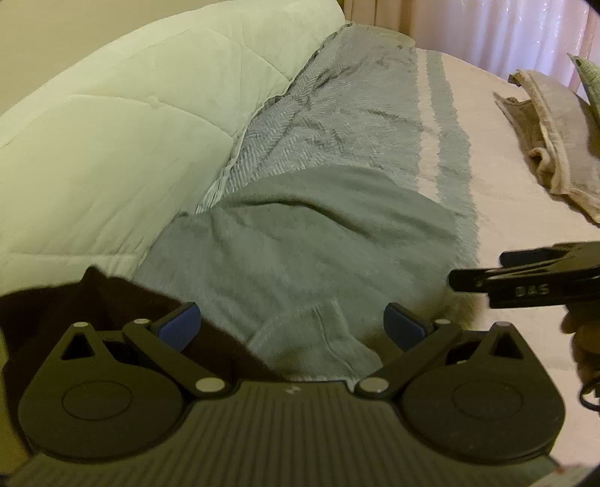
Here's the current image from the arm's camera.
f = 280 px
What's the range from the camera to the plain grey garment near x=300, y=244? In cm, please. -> 31.0 centimetres
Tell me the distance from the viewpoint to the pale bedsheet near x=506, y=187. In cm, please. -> 40.3 centimetres
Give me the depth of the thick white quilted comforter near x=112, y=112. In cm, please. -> 23.4 centimetres
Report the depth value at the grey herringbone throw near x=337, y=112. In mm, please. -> 479 millimetres
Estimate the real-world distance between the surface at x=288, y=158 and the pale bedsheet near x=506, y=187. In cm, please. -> 40.2 centimetres
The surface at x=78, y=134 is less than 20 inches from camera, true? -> yes
